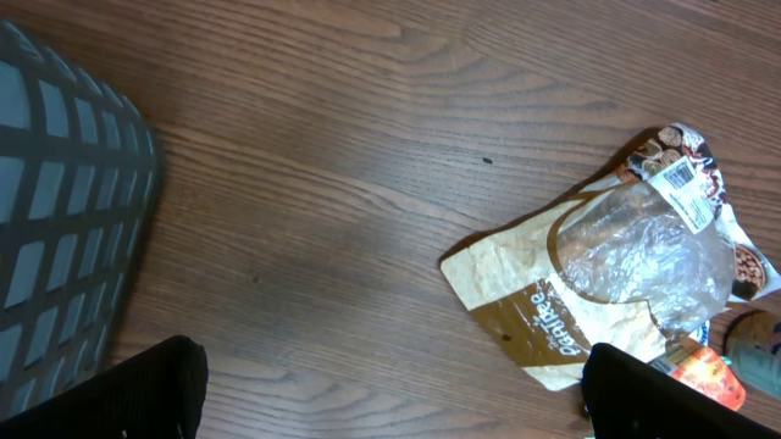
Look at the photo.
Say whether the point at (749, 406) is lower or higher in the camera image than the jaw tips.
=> In the camera image, the point at (749, 406) appears lower than the jaw tips.
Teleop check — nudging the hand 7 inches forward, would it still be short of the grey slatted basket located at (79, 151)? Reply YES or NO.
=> NO
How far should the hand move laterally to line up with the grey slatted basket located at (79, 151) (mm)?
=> My estimate is 143 millimeters to the left.
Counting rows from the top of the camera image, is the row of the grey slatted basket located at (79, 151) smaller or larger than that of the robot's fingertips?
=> The row number is smaller for the grey slatted basket located at (79, 151).
